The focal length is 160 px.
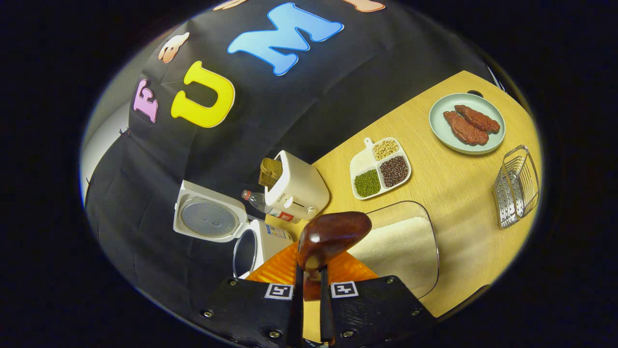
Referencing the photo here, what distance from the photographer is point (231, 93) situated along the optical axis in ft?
1.544

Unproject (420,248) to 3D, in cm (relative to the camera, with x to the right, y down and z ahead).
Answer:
(19.1, 13.9, 19.0)

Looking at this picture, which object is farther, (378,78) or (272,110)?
(272,110)

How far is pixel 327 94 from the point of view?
486mm

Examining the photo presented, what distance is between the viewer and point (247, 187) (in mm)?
861

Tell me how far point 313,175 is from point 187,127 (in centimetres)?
68.9

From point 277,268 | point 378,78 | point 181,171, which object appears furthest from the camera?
point 181,171

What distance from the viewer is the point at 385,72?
0.376 meters

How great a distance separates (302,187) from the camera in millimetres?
415

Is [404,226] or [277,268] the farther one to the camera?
[404,226]

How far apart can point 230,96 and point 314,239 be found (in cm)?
65.8

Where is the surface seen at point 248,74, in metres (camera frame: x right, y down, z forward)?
(-0.230, -0.440, 0.424)

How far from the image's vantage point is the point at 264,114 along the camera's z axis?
0.559 meters

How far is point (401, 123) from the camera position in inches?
14.62

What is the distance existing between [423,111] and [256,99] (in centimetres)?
58.2

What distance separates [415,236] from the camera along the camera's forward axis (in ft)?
0.697

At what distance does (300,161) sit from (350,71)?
0.418m

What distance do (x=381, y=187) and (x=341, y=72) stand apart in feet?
1.471

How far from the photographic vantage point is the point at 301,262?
8.7 centimetres

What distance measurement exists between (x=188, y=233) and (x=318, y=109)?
68.7 cm

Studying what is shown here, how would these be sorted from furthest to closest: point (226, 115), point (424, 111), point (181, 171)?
point (181, 171) → point (226, 115) → point (424, 111)

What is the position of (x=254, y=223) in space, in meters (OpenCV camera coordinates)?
(-0.162, 0.153, 0.416)
